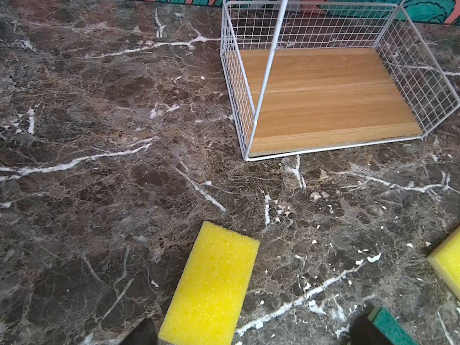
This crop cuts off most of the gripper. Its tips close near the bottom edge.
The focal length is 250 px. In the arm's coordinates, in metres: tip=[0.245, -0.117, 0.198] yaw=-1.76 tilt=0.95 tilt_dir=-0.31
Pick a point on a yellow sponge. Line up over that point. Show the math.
Yellow sponge: pixel (198, 325)
Where the gripper would land: (220, 328)
Error right in the picture ≈ -0.022 m
Error up in the picture ≈ 0.003 m
Picture right, in the arm's axes = (cos(yaw), sin(yaw)) = (cos(-1.76), sin(-1.76)) = (-0.188, -0.982)
Picture up, in the arm's axes = (-sin(yaw), cos(yaw)) = (0.982, -0.188)
Move = error right × picture right + error up × picture up = -0.022 × (-0.188, -0.982) + 0.003 × (0.982, -0.188) = (0.007, 0.021) m
New position = tip + move = (0.245, -0.117) + (0.007, 0.021) = (0.252, -0.096) m
Distance to move = √(0.007² + 0.021²) = 0.022 m
Lined up already (within 0.02 m)? 0.022 ≥ 0.02, so no
